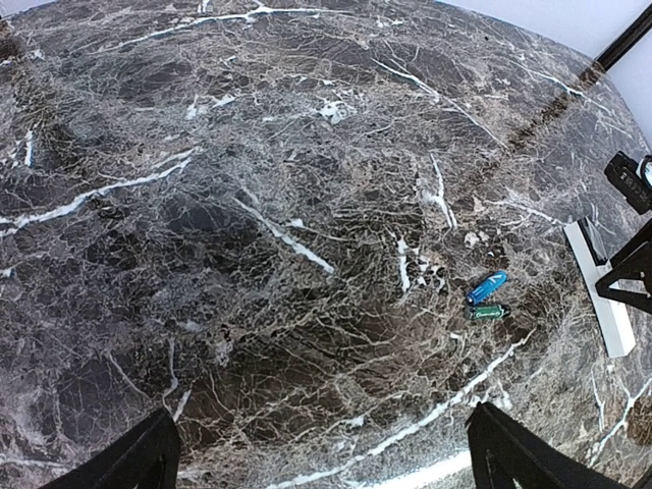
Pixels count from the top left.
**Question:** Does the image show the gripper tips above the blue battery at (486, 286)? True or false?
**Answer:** false

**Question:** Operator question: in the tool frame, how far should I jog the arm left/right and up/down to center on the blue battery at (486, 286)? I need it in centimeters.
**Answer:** 12.7cm to the right, 4.2cm down

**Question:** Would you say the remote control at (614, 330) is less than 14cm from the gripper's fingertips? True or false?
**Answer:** false

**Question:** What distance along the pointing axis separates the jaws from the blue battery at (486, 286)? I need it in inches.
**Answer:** 6.0in

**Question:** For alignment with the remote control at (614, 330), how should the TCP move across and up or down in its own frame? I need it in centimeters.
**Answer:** 30.3cm to the right, 9.9cm down

